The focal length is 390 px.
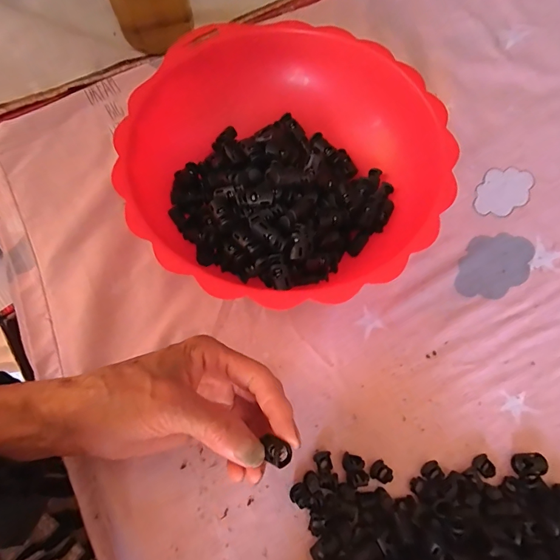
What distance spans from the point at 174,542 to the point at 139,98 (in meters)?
0.317

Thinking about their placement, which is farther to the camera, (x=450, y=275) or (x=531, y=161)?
(x=531, y=161)

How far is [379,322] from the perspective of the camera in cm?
31.4

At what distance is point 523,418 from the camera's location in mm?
289

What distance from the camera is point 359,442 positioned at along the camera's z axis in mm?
278

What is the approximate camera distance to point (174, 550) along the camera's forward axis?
0.829 ft

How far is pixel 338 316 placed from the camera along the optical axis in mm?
312

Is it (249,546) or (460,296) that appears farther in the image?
(460,296)

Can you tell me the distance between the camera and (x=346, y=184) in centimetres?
32.8

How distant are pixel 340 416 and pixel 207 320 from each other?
12.3 cm

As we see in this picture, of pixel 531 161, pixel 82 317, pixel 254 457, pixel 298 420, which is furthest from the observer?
pixel 531 161

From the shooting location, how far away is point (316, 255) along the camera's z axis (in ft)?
0.943

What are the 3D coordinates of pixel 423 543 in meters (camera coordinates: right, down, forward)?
(0.087, 0.160, 0.240)

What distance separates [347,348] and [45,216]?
284 mm

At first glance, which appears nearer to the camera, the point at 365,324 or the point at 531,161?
the point at 365,324

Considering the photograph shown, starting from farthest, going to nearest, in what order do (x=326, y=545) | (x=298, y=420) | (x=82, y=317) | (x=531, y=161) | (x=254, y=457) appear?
(x=531, y=161)
(x=82, y=317)
(x=298, y=420)
(x=326, y=545)
(x=254, y=457)

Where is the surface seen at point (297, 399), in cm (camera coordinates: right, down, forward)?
(1.3, 8.8, 29.1)

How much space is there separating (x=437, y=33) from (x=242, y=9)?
217 mm

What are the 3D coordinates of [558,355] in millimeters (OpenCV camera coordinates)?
(216, 58, 306)

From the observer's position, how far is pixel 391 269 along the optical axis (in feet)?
0.852

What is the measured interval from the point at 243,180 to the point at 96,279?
14.8 centimetres

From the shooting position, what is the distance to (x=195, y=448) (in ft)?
0.906

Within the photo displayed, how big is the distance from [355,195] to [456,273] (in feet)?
0.351
